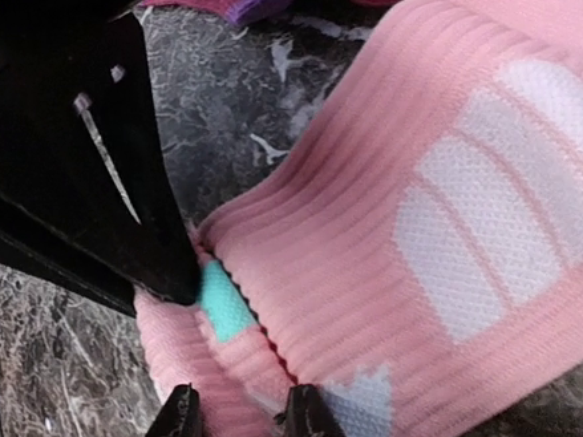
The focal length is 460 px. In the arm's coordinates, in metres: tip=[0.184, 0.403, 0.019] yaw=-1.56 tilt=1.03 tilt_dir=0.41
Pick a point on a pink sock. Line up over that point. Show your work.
Pink sock: pixel (469, 222)
Going straight down, the gripper lands at: (248, 404)
Error right in the image ~ 0.052 m
Error up in the image ~ 0.034 m
Image right, in the arm's axes = (cos(yaw), sin(yaw)) = (cos(-1.56), sin(-1.56)) = (0.011, -1.000)
Image up, in the arm's axes = (-sin(yaw), cos(yaw)) = (1.000, 0.011)
Move = error right * image right + error up * image up = 0.052 * (0.011, -1.000) + 0.034 * (1.000, 0.011) = (0.035, -0.052) m
Target = tip + move = (0.184, 0.403) + (0.035, -0.052) = (0.219, 0.351) m
Length of the move = sqrt(0.035**2 + (-0.052)**2) = 0.063 m
Lined up before moving (within 0.02 m)? 0.063 >= 0.02, so no
